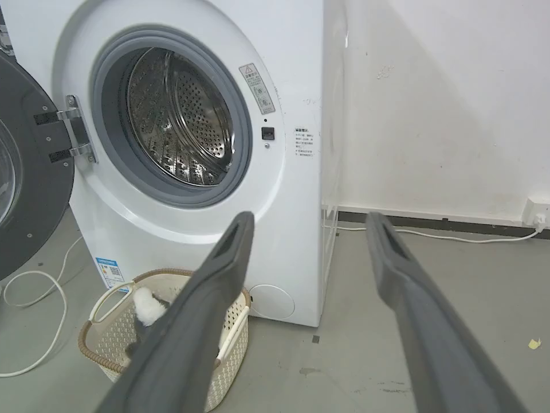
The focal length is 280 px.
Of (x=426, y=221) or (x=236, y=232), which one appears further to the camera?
(x=426, y=221)

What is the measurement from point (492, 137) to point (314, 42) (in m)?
0.76

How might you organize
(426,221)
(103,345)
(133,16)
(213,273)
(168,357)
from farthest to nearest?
(426,221)
(103,345)
(133,16)
(213,273)
(168,357)

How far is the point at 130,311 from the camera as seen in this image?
2.156ft

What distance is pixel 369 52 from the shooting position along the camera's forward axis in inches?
31.85

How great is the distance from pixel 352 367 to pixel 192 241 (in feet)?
1.47

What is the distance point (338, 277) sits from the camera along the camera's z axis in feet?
2.76

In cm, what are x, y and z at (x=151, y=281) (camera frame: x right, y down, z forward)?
(-29.0, 17.6, 68.6)

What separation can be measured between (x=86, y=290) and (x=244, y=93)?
2.594ft

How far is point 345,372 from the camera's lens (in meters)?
0.59

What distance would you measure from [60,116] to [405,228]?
1.04 metres

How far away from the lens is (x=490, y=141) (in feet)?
2.67

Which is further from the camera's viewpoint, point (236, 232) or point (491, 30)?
point (491, 30)

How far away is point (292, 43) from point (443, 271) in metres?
0.78

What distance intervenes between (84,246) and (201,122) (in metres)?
0.66

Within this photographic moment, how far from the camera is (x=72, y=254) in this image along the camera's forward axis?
105.3 cm

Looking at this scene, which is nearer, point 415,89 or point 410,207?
point 415,89

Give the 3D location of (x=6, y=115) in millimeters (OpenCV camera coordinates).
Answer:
(-458, -155, 497)

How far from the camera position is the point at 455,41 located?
729 millimetres

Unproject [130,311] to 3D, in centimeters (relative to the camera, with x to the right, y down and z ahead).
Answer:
(-32.5, 23.5, 65.7)

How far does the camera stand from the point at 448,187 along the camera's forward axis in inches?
36.03

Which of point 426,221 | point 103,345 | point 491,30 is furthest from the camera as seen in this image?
point 426,221

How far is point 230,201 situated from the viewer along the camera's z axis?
580 millimetres
